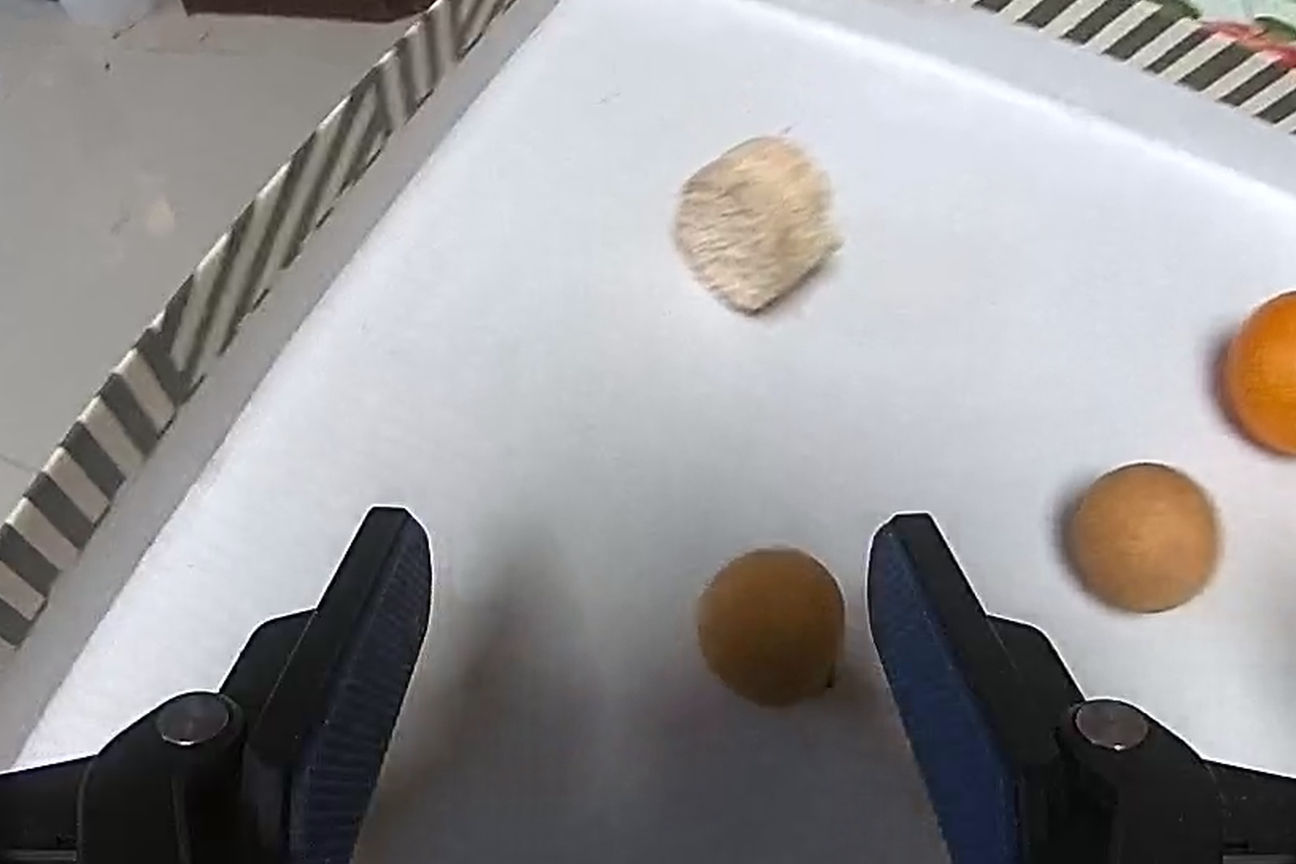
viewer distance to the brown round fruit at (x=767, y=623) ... 14.5 centimeters
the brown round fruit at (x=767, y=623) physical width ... 2.3 centimeters
